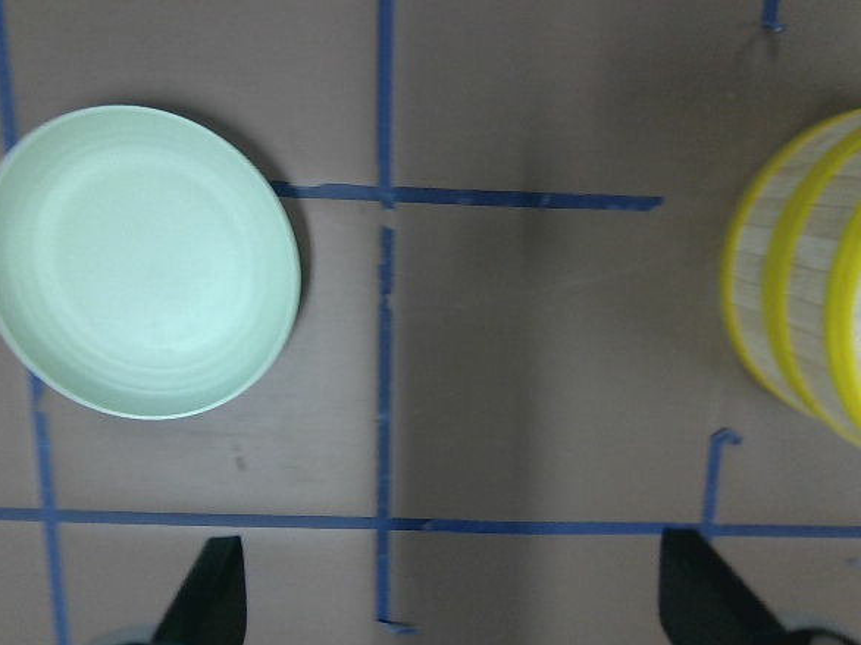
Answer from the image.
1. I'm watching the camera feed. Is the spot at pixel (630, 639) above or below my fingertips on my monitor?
below
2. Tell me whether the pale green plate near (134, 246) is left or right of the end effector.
left
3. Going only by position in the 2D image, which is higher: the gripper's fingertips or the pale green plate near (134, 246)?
the pale green plate near (134, 246)
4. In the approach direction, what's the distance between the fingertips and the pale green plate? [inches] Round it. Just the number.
12
